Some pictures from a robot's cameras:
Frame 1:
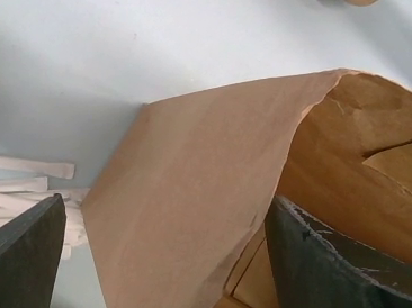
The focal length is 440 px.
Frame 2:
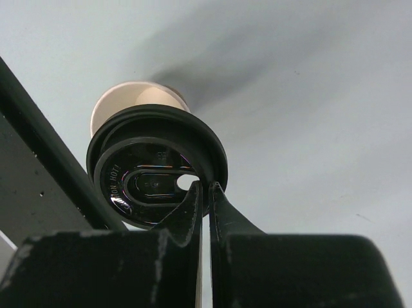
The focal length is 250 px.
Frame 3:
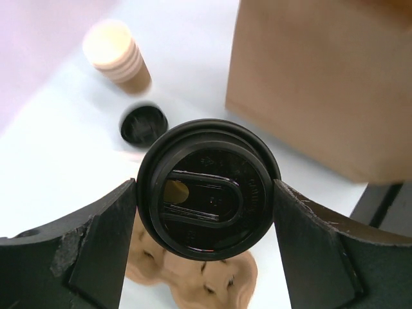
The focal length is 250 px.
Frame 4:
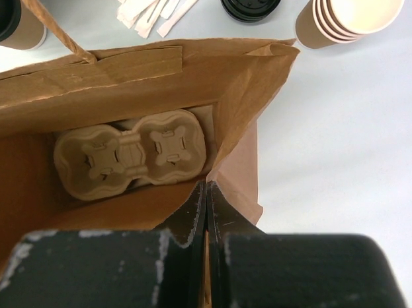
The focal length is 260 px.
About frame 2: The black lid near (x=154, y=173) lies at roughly 5.8 in from the camera.
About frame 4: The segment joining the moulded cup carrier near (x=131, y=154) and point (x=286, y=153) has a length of 10.0 in.
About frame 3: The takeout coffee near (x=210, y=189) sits 5.6 in from the camera.
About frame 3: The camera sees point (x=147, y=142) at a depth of 19.0 in.
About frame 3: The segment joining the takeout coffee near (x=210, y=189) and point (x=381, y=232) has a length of 3.3 in.
